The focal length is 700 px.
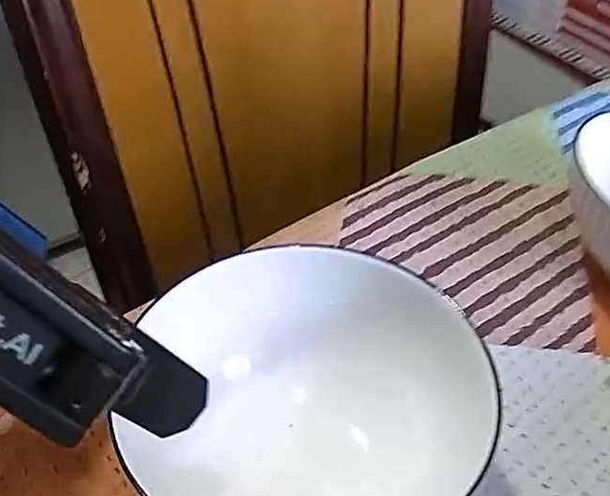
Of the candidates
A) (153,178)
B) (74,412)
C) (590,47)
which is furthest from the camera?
(590,47)

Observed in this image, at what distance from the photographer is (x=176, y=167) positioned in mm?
507

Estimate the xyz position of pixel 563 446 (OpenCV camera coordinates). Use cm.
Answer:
(10.2, 7.4, 25.5)

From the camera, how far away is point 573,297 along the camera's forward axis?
31.6 centimetres

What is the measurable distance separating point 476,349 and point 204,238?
1.209ft

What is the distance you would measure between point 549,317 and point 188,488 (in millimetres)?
180

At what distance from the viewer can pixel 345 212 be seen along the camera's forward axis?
355mm

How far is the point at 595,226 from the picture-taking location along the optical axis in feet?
0.94

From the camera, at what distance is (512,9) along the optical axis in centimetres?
146.0

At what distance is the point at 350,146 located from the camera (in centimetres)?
60.5

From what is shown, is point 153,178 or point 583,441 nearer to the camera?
point 583,441

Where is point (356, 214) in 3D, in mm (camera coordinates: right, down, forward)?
(26, -17, 353)

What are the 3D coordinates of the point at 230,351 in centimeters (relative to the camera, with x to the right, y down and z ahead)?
(-2.6, 3.6, 24.3)

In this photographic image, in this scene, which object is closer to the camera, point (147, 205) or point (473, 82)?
point (147, 205)

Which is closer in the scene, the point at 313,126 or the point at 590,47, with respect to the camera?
the point at 313,126

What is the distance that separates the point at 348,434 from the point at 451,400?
0.148ft

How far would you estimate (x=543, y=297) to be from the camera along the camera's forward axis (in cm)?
31.5

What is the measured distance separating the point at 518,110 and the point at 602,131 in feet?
4.37

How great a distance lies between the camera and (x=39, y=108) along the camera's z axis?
1.403 feet

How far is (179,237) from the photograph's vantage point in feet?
1.76

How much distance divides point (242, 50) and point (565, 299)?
11.96 inches

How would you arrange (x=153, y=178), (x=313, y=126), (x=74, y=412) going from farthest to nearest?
(x=313, y=126)
(x=153, y=178)
(x=74, y=412)
